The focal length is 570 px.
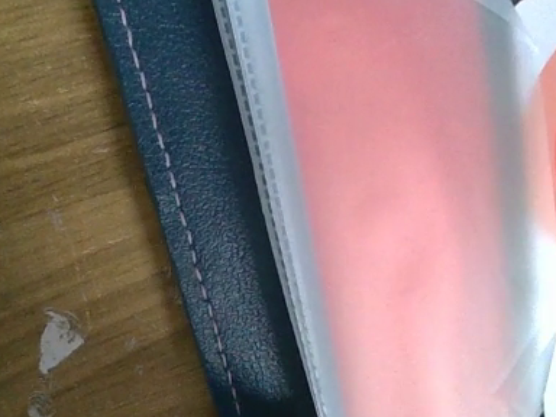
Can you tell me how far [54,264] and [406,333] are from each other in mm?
58

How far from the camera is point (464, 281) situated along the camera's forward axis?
9.8cm

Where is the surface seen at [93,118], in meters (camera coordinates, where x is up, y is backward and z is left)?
(0.014, -0.086, 0.028)

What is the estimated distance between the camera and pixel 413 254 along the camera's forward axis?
95 millimetres

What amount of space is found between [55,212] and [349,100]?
1.89 inches

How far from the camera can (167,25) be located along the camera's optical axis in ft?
0.282

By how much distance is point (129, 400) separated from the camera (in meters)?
0.089

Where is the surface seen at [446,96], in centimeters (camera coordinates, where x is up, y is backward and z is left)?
(1.8, -9.4, -2.7)

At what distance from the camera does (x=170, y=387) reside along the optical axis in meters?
0.091

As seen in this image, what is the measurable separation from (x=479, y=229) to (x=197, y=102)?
0.051 meters

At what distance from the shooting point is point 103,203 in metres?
0.087

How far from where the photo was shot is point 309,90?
8.9cm

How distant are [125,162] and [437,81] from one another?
5.1cm

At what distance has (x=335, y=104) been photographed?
0.090m

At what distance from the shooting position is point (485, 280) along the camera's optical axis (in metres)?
0.099

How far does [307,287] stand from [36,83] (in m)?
0.051

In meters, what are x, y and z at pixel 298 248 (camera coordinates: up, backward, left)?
(-0.006, -0.090, -0.003)
